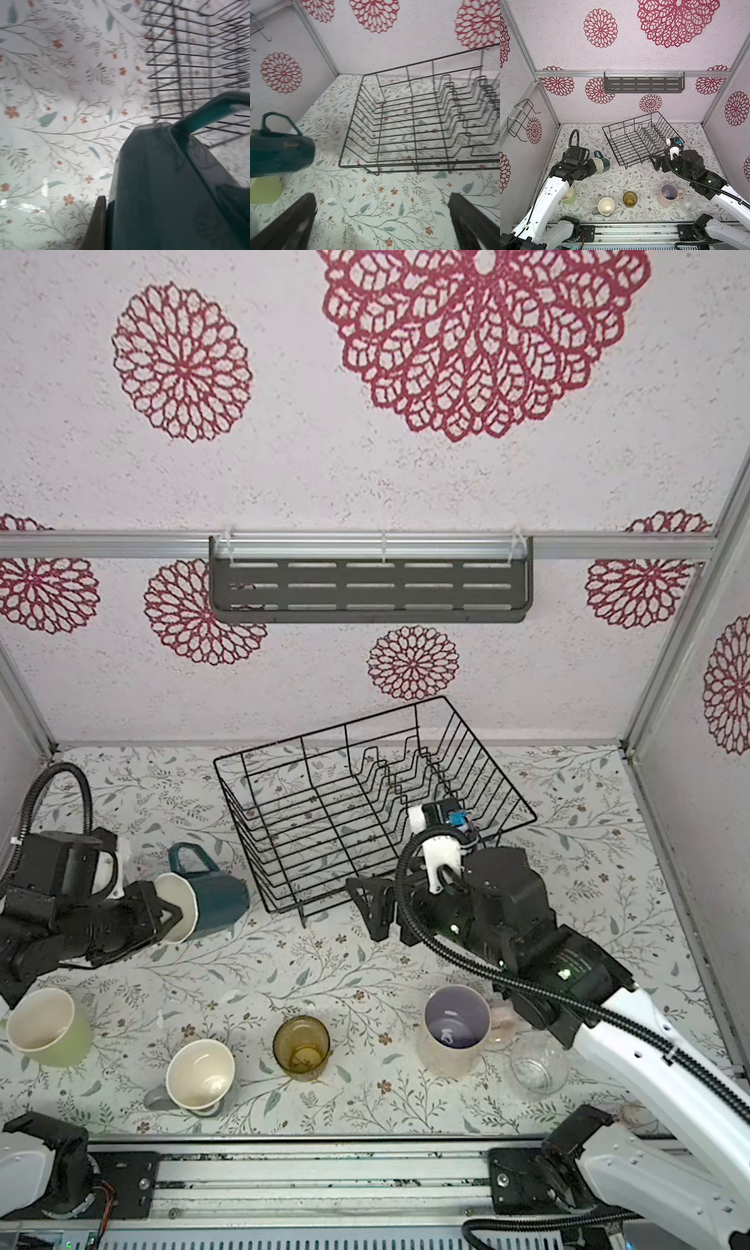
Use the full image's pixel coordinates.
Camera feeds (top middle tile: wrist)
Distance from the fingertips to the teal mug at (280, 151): 0.252 m.
